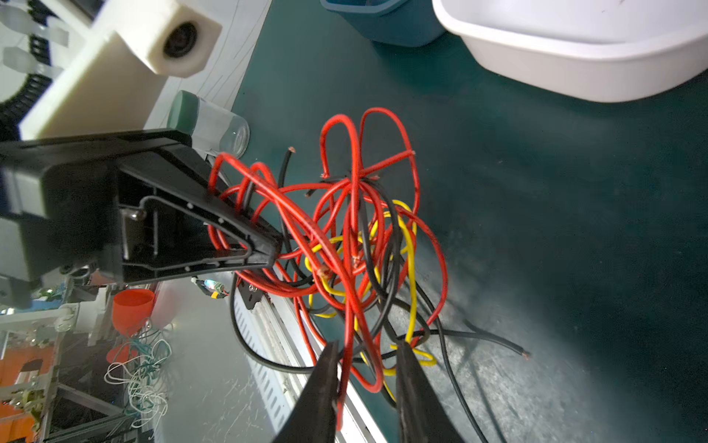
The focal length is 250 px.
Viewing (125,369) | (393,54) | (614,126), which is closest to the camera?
(614,126)

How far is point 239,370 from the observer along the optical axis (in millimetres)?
359

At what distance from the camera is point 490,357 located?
17.0 centimetres

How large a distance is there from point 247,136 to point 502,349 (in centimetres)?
49.6

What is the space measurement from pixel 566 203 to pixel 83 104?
0.854ft

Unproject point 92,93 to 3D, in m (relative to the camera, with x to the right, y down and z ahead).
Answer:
(-0.121, -0.049, 0.109)

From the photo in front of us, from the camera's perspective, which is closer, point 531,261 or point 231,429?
point 531,261

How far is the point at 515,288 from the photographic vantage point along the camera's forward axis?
0.168 m

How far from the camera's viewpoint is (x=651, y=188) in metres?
0.137

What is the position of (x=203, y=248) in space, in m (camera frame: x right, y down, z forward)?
(-0.098, 0.020, 0.149)

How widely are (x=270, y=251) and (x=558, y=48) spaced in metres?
0.175

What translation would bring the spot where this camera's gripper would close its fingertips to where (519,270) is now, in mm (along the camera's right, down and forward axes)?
(105, -14, 74)

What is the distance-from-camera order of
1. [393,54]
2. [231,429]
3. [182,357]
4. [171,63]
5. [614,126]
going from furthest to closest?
[182,357], [231,429], [393,54], [614,126], [171,63]

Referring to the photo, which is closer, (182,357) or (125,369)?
(182,357)

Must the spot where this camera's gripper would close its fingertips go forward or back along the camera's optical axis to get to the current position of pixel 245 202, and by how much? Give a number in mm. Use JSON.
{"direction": "forward", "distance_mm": 45}

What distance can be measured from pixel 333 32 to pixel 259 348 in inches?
16.87

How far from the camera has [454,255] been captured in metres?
0.197

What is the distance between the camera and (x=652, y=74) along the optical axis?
4.58 inches

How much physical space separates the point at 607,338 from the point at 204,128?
0.530m

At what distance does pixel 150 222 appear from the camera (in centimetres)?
12.7

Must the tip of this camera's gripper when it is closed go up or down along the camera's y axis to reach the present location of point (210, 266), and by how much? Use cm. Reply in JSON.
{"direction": "up", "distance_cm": 2.3}

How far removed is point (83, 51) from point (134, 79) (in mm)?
20

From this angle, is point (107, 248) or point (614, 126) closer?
point (107, 248)

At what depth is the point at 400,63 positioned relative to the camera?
0.269 meters

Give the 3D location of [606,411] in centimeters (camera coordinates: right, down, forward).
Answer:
(12.8, 10.0, 13.3)

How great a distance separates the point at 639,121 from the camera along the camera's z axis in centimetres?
14.4

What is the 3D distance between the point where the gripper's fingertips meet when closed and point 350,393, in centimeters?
18.2
